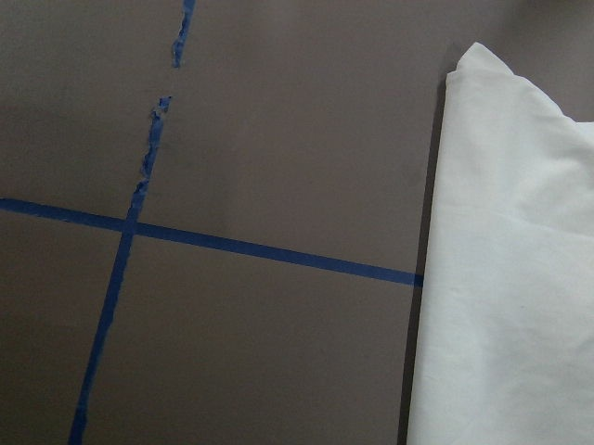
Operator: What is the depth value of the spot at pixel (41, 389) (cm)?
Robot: 31.1 cm
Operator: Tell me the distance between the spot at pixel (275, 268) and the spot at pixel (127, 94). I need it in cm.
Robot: 19.2 cm
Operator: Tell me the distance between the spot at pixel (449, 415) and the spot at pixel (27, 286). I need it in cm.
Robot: 33.6 cm
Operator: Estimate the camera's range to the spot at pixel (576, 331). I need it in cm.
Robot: 35.4 cm
